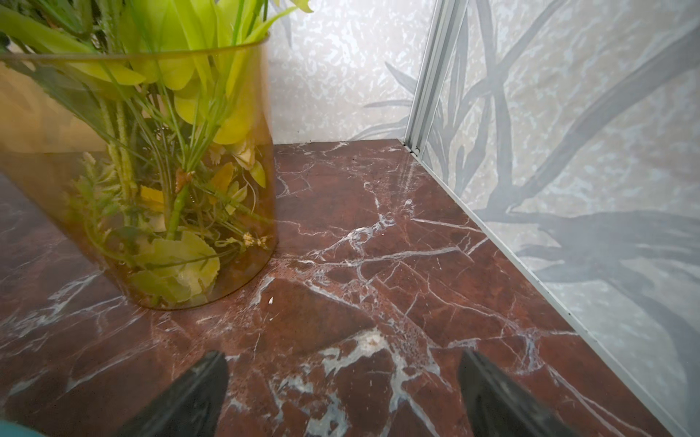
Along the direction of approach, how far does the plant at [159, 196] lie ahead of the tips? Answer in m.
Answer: about 0.066 m
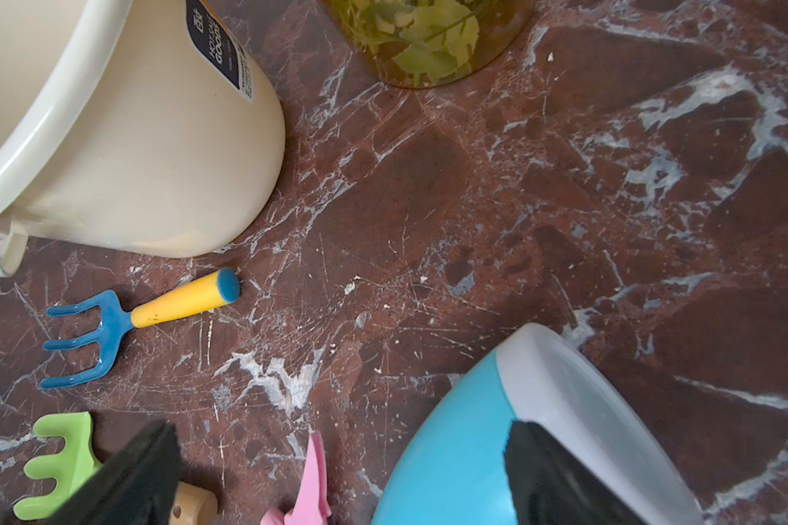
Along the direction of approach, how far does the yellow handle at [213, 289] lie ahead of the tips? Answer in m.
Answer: about 0.179 m
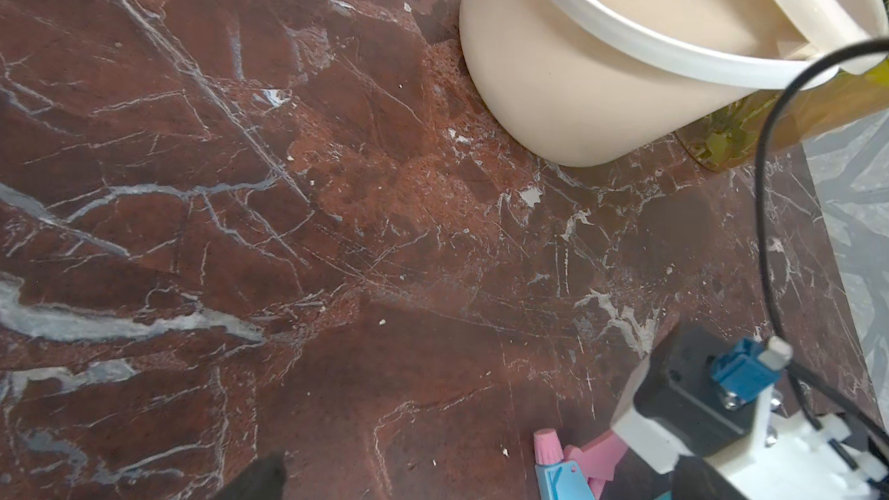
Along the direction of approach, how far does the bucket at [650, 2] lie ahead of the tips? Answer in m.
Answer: about 0.157 m
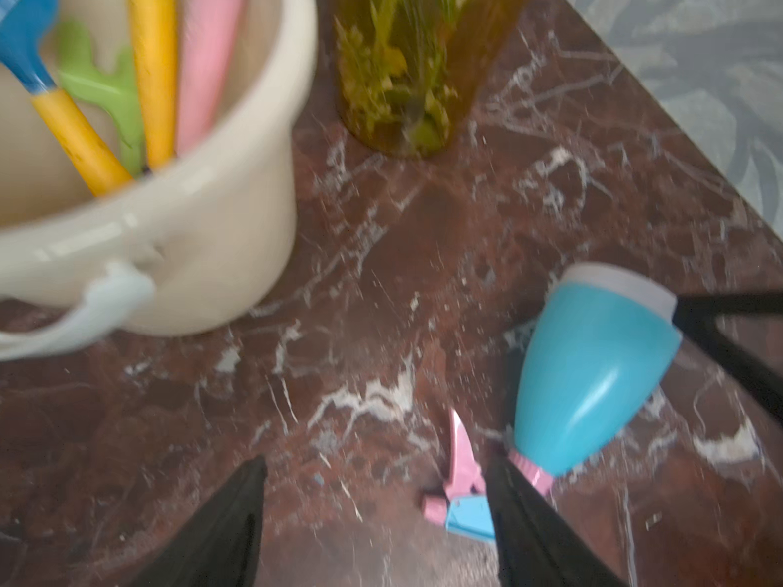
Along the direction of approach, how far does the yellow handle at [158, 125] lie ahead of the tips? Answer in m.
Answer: about 0.172 m
